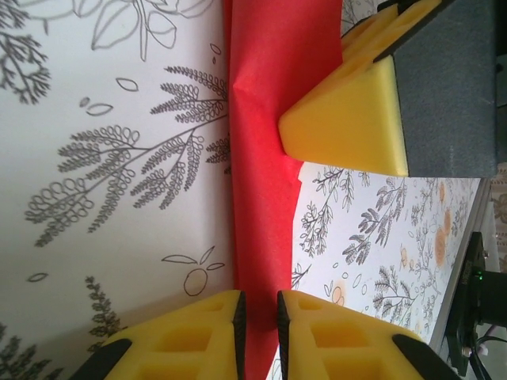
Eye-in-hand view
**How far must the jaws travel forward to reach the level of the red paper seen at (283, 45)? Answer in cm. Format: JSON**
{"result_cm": 4.3}

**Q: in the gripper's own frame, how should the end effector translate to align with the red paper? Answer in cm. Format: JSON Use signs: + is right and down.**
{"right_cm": 0.7, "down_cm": -7.1}

